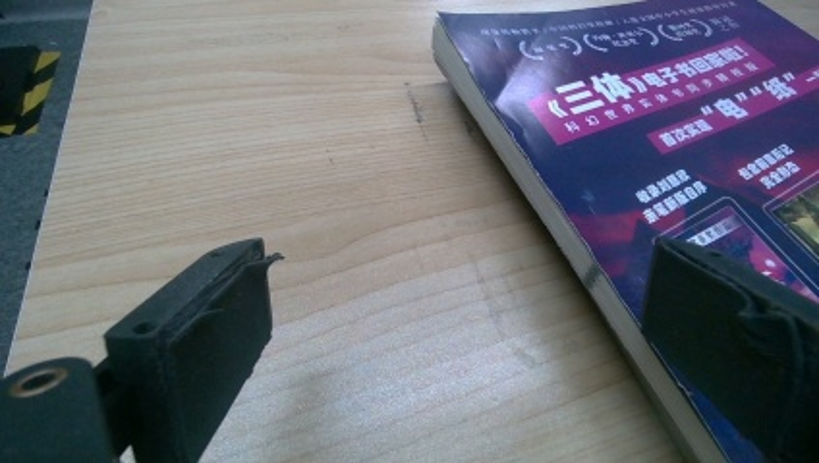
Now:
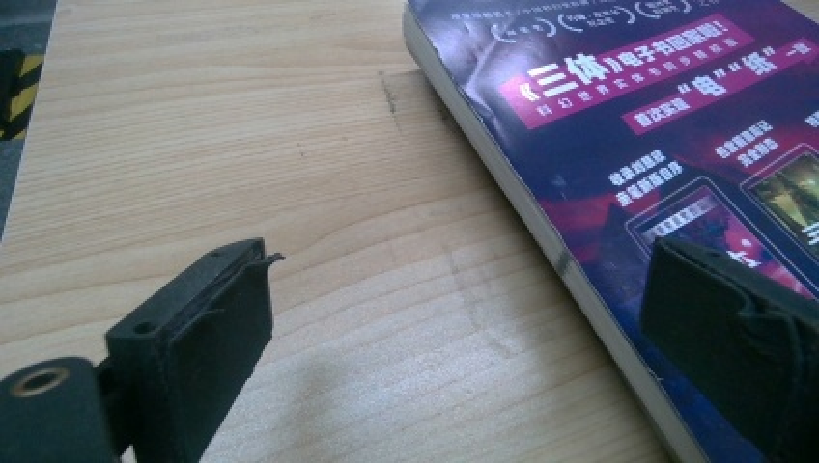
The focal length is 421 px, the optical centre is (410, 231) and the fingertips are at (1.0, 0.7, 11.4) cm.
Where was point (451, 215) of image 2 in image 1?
[477, 225]
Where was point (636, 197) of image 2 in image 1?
[662, 215]
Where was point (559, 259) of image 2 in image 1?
[587, 272]
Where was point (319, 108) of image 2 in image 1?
[348, 116]
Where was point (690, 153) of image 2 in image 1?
[714, 173]
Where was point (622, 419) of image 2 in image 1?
[646, 432]
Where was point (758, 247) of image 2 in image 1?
[782, 268]
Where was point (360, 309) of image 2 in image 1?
[387, 314]
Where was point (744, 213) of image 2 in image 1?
[768, 234]
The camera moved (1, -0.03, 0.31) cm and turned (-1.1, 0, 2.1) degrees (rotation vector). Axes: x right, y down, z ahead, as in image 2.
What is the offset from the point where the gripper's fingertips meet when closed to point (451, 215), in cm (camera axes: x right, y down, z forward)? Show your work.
Match in image 1: (477, 225)
Lens distortion: small
Corrected for the turn = (477, 225) rotated by (1.1, 0, -2.1) degrees = (477, 214)
Shift in x = 477 - 451 = 26 px
Pixels from centre = 477 - 410 = 67 px
Depth = (focal length * move right - pixels from centre * move ahead) / shift = (421 * 1 - 67 * 0.31) / 26 = (421 - 20.77) / 26 = 400.23 / 26 = 15.4 cm
Right of the camera = (x - centre x) * depth / focal length = (451 - 410) * 15.4 / 421 = 1.5 cm
Down from the camera = (y - centre y) * depth / focal length = (215 - 231) * 15.4 / 421 = -0.6 cm
Offset = (right, down, depth) - fingertips = (1.5, -0.6, 15.4) - (1.0, 0.7, 11.4) = (0.5, -1.3, 4.0) cm
Between the fingers? no
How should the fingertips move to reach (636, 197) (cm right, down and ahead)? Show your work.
Match in image 1: (662, 215)
Lens distortion: small
Corrected for the turn = (662, 215) rotated by (1.1, 0, -2.1) degrees = (661, 198)
Shift in x = 661 - 636 = 25 px
Pixels from centre = 661 - 410 = 251 px
Depth = (focal length * move right - pixels from centre * move ahead) / shift = (421 * 1 - 251 * 0.31) / 25 = (421 - 77.81) / 25 = 343.19 / 25 = 13.7 cm
Right of the camera = (x - centre x) * depth / focal length = (636 - 410) * 13.7 / 421 = 7.4 cm
Down from the camera = (y - centre y) * depth / focal length = (197 - 231) * 13.7 / 421 = -1.1 cm
Offset = (right, down, depth) - fingertips = (7.4, -1.1, 13.7) - (1.0, 0.7, 11.4) = (6.4, -1.8, 2.3) cm
Between the fingers? no
